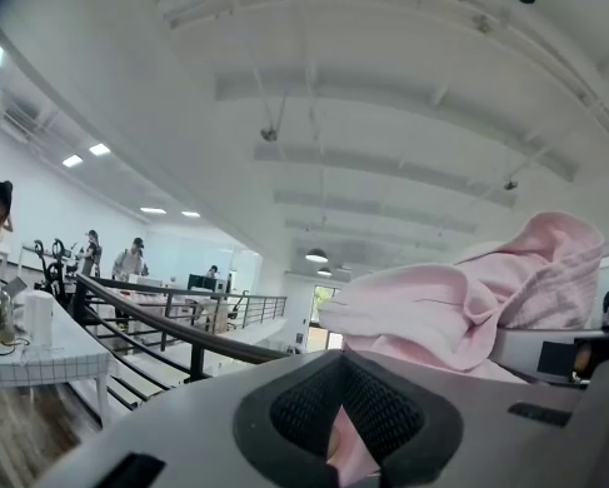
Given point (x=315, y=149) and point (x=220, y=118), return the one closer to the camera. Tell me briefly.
Looks like point (x=220, y=118).
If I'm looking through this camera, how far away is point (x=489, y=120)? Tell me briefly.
Close to 150 cm.
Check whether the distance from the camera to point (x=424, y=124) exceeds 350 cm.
No
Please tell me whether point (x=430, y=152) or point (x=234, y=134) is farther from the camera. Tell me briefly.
Point (x=234, y=134), I'd say.
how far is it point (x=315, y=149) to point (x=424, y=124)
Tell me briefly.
The distance is about 182 cm.
